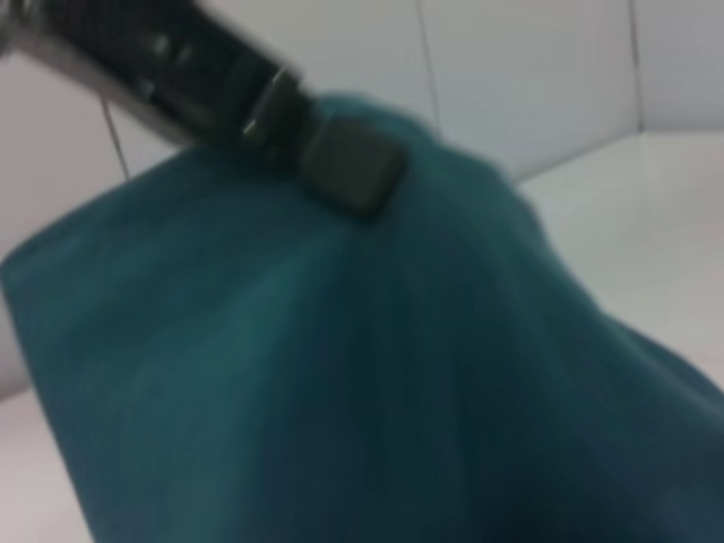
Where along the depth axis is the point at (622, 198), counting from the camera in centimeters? 79.1
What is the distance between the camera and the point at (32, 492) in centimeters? 43.5
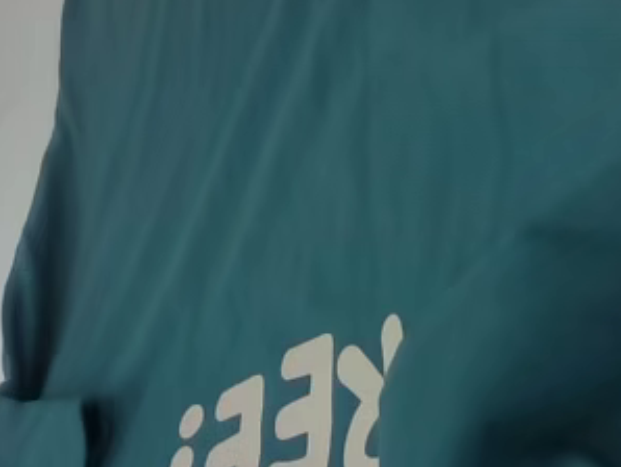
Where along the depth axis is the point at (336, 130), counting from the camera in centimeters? 43.4
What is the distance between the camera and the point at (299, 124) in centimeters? 45.8
